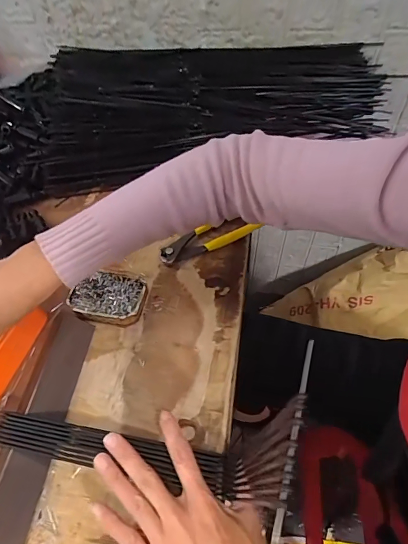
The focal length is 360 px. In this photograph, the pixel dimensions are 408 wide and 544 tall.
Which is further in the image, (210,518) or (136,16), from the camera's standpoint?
(136,16)

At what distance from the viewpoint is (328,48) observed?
0.584 metres

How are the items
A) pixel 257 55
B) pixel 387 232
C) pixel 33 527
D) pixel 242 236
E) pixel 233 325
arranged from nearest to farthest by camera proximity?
pixel 387 232 < pixel 33 527 < pixel 233 325 < pixel 242 236 < pixel 257 55

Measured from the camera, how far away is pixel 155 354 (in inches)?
15.75

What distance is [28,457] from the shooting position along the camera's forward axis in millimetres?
332

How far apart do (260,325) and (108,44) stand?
0.563 metres

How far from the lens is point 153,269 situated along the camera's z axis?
46.7 cm

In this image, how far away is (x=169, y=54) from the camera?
576 mm

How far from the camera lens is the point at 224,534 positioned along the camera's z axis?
28.1 cm

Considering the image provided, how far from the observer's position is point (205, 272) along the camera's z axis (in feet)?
1.489

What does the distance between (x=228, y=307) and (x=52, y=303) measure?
0.213 meters

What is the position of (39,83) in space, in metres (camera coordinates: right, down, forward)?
(-0.296, -0.340, 0.646)

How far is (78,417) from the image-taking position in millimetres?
363

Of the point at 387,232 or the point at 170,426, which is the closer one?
the point at 387,232

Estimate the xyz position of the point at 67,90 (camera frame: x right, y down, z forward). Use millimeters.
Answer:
(-210, -278, 551)

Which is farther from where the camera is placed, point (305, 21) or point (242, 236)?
point (305, 21)

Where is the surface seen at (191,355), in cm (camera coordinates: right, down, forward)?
(-1.4, 9.3, 39.7)

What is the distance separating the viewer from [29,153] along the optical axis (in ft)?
1.879

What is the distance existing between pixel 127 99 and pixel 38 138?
158 millimetres

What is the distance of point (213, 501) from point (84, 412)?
15.5 centimetres

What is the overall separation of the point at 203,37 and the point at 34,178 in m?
0.365

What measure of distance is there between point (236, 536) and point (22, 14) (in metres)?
0.817

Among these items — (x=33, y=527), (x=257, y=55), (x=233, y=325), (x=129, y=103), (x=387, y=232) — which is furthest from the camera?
(x=257, y=55)
